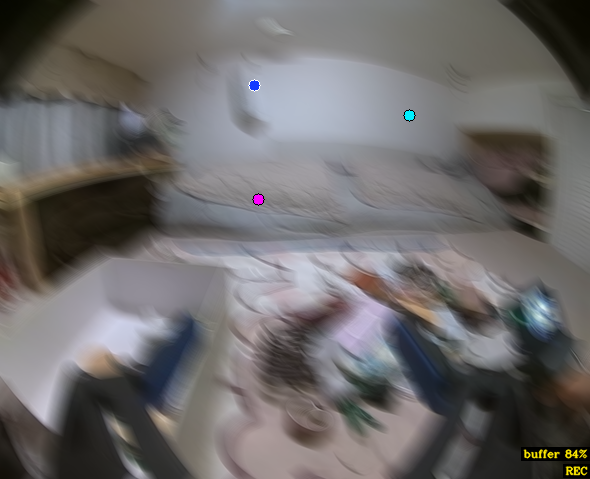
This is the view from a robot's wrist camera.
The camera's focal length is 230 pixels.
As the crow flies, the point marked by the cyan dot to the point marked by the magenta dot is 1144 millimetres.
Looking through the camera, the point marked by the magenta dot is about 878 millimetres away.
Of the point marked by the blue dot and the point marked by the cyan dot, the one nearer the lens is the point marked by the blue dot.
